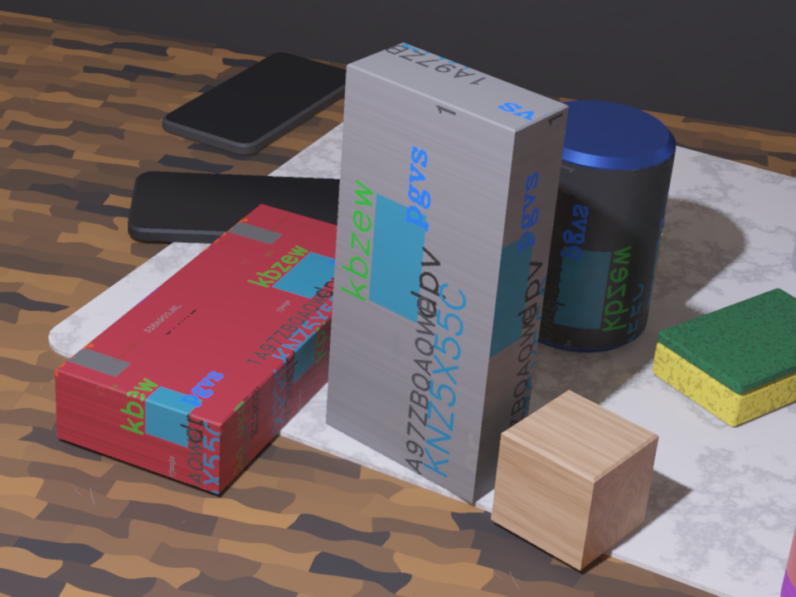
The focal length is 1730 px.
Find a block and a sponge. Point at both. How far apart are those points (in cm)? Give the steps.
Block: pixel (574, 478), depth ~ 70.9 cm
Sponge: pixel (734, 357), depth ~ 83.5 cm
Offset across the image ~ 10.1 cm
Depth offset = 83.5 - 70.9 = 12.6 cm
Distance = sqrt(offset across the image**2 + depth offset**2) = sqrt(10.1**2 + 12.6**2) = 16.1 cm
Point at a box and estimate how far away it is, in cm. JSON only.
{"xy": [210, 355], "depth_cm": 78.1}
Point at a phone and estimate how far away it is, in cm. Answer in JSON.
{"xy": [258, 104], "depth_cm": 109.7}
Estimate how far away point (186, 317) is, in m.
0.808
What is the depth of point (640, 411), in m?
0.834
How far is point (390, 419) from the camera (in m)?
0.776
